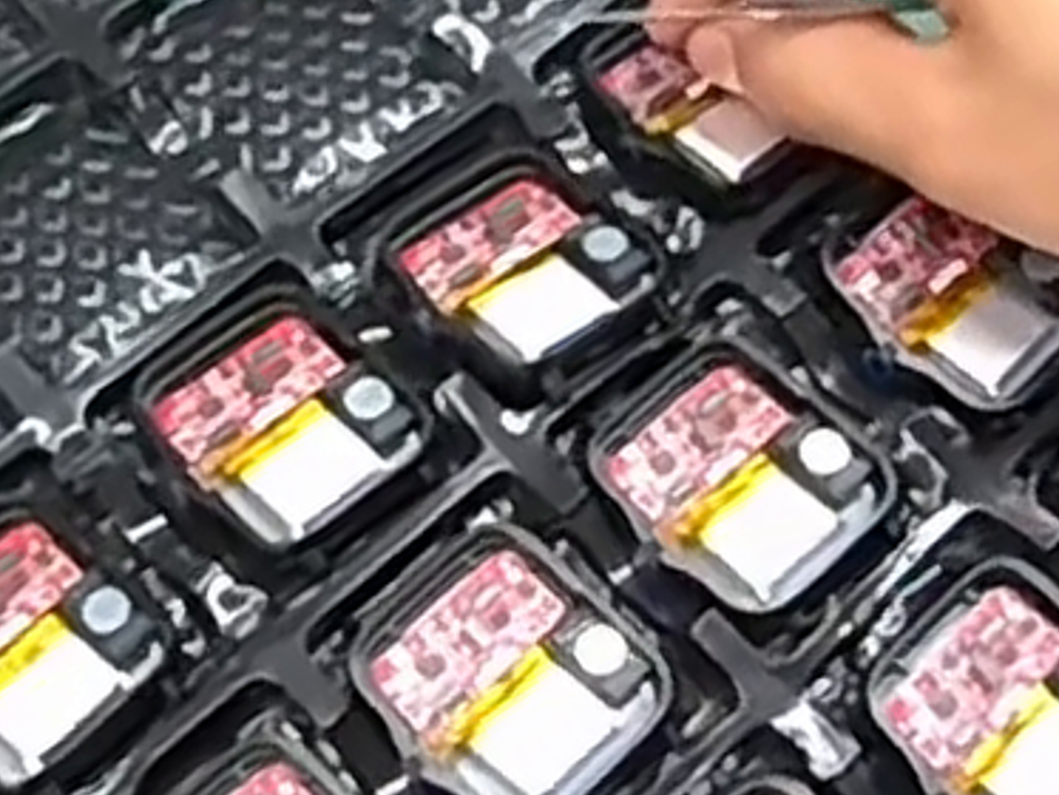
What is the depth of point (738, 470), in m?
0.288
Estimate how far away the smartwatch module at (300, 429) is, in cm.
29.5
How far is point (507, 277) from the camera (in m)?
0.301
